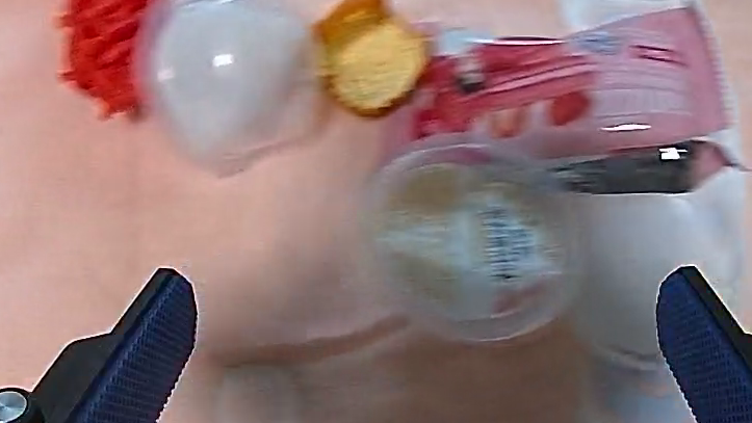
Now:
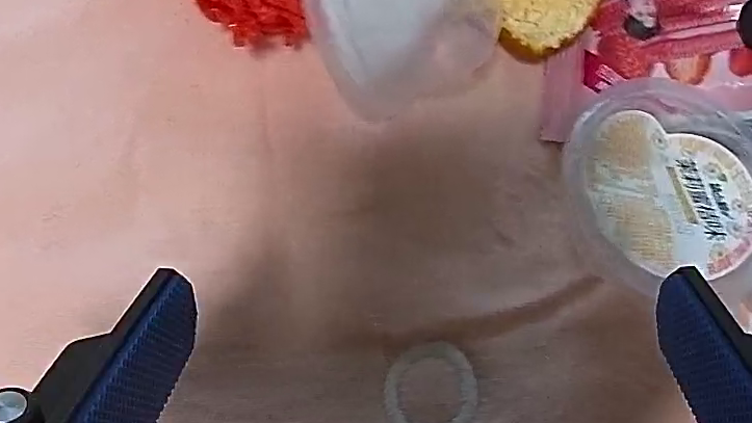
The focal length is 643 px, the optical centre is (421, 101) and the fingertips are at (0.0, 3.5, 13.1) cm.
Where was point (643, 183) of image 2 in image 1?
[442, 229]
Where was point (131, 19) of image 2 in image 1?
[32, 95]
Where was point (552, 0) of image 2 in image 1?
[395, 61]
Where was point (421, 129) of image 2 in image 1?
[265, 181]
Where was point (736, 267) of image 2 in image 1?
[525, 308]
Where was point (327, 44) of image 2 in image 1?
[168, 117]
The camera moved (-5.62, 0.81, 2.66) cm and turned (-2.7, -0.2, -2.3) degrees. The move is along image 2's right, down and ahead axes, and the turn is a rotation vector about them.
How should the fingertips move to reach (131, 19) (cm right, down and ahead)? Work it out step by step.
Same point in image 1: (32, 95)
Lens distortion: too large to triangulate
Depth by eye: about 19.2 cm
Right of the camera: about -9.4 cm
Down from the camera: about -2.7 cm
From the fingertips = (right, down, depth) - fingertips = (-9.4, -2.7, 19.2) - (0.0, 3.5, 13.1) = (-9.4, -6.2, 6.1) cm
Between the fingers? no
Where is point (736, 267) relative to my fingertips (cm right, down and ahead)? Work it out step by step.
Same point in image 1: (525, 308)
Lens distortion: too large to triangulate
Depth by eye: about 15.1 cm
Right of the camera: about 8.3 cm
Down from the camera: about 4.4 cm
From the fingertips = (right, down, depth) - fingertips = (8.3, 4.4, 15.1) - (0.0, 3.5, 13.1) = (8.3, 0.9, 2.0) cm
Between the fingers? no
